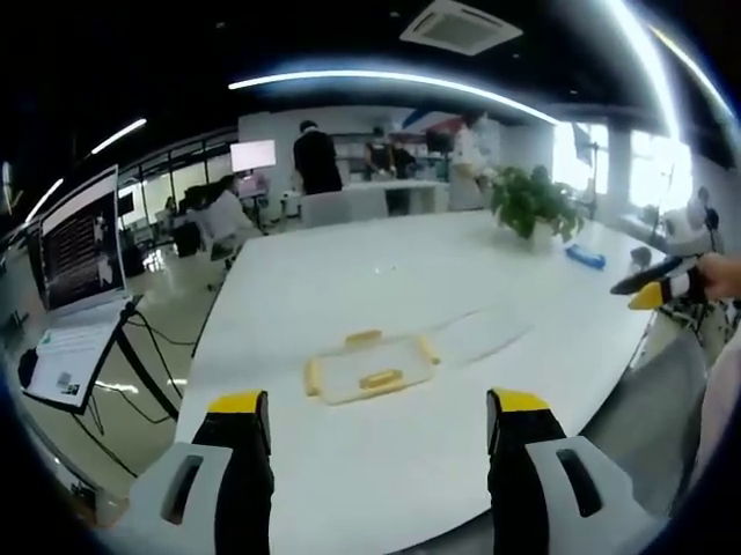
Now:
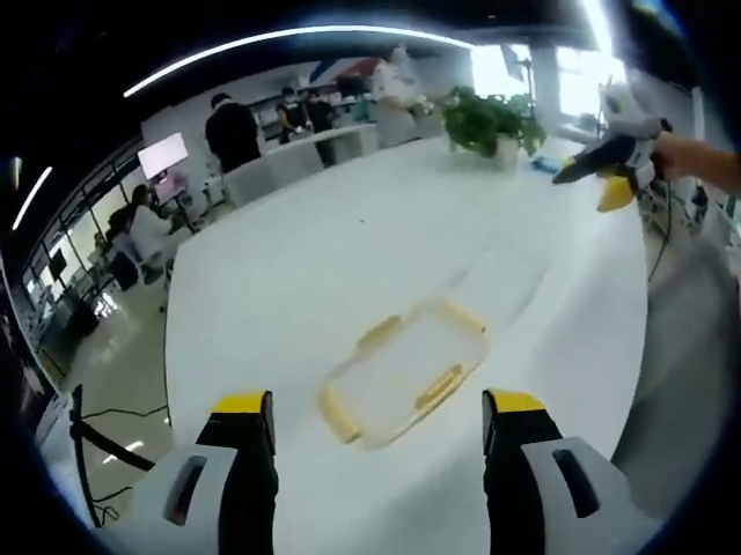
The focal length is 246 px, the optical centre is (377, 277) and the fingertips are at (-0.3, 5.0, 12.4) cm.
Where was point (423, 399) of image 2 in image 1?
[365, 382]
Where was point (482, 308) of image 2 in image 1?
[447, 348]
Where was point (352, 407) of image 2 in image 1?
[323, 376]
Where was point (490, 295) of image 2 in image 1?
[458, 343]
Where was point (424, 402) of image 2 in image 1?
[367, 385]
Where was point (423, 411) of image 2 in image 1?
[366, 392]
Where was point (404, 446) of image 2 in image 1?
[342, 410]
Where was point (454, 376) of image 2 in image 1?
[394, 377]
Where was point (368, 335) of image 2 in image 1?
[354, 336]
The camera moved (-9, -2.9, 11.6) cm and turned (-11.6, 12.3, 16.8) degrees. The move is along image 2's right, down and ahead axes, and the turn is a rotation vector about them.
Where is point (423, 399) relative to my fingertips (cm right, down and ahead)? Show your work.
In image 1: (365, 382)
Lens distortion: small
Corrected for the turn = (365, 382) rotated by (11.6, -12.3, -16.8) degrees = (337, 336)
Shift in x = 337 − 423 = -86 px
Pixels from centre = 337 − 377 = -40 px
Depth = (focal length × move right − pixels from centre × move ahead) ÷ shift = (246 × (-9) − (-40) × 11.6) ÷ (-86) = (-2214 − (-464)) ÷ (-86) = -1750 ÷ (-86) = 20.3 cm
Right of the camera ≈ 4.2 cm
Down from the camera ≈ 11.2 cm
Offset = (right, down, depth) − fingertips = (4.2, 11.2, 20.3) − (-0.3, 5.0, 12.4) = (4.5, 6.2, 7.9) cm
Would the fingertips close on that exact spot? no
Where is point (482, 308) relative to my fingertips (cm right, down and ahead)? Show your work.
In image 1: (447, 348)
Lens distortion: small
Corrected for the turn = (447, 348) rotated by (11.6, -12.3, -16.8) degrees = (401, 281)
Shift in x = 401 − 482 = -81 px
Pixels from centre = 401 − 377 = 24 px
Depth = (focal length × move right − pixels from centre × move ahead) ÷ shift = (246 × (-9) − 24 × 11.6) ÷ (-81) = (-2214 − 278.4) ÷ (-81) = -2492.4 ÷ (-81) = 30.8 cm
Right of the camera ≈ 14.1 cm
Down from the camera ≈ 4.1 cm
Offset = (right, down, depth) − fingertips = (14.1, 4.1, 30.8) − (-0.3, 5.0, 12.4) = (14.4, -0.9, 18.4) cm
Would the fingertips close on that exact spot? no
